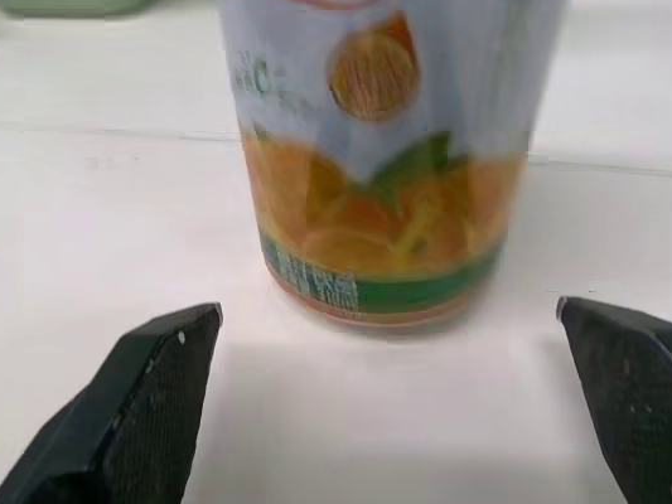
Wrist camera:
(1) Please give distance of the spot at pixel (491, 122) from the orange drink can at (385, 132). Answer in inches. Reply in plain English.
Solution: 0.8 inches or so.
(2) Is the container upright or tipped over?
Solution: Upright
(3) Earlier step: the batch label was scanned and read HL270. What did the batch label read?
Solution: HL270
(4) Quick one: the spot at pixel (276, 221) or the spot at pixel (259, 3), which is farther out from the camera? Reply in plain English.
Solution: The spot at pixel (276, 221) sits farther back.
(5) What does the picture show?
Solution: A can decorated with orange fruit and green leaves stands on a white surface between two dark gripper fingers.
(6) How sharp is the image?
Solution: Somewhat blurry
